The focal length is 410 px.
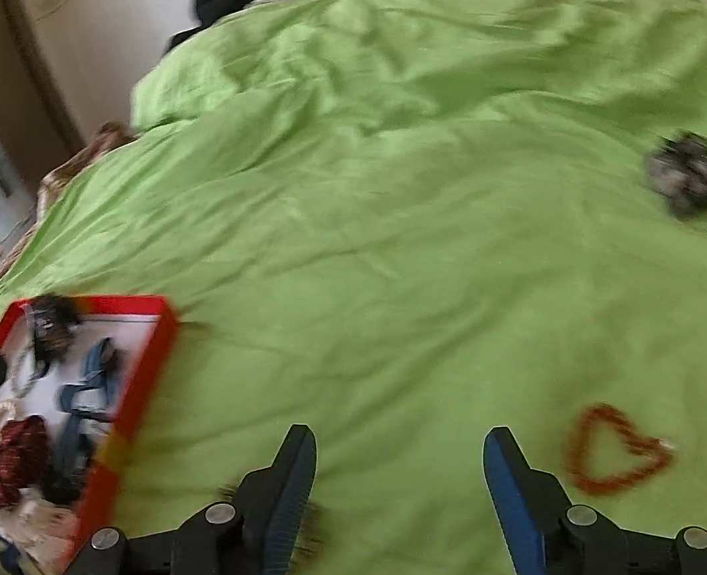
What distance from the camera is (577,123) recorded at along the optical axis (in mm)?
348

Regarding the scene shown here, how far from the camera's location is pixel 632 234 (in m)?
0.266

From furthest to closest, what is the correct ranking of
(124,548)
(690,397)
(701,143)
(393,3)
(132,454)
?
(393,3) > (701,143) > (132,454) > (690,397) > (124,548)

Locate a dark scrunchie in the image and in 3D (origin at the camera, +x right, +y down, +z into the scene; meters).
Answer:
(694, 173), at (0.288, -0.110, 0.251)

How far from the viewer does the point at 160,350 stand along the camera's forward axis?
284mm

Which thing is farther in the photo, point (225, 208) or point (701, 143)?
point (225, 208)

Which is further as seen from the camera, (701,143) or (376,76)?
(376,76)

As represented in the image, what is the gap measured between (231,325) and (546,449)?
0.753 feet

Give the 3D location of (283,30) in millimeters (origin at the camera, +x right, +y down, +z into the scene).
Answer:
(-106, -359, 485)

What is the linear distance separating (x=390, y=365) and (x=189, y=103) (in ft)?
1.757

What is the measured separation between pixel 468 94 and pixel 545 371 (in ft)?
1.058

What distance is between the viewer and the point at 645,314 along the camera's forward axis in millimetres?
218

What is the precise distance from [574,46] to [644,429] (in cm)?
38.4

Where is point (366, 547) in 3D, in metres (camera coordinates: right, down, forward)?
(0.004, 0.125, 0.170)

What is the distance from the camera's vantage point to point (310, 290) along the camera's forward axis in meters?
0.300

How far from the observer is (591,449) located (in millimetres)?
175

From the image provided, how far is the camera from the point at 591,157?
1.112ft

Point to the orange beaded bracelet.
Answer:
(615, 458)

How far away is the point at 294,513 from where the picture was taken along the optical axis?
0.085 meters

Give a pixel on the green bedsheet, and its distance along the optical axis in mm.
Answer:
(405,242), 310 mm
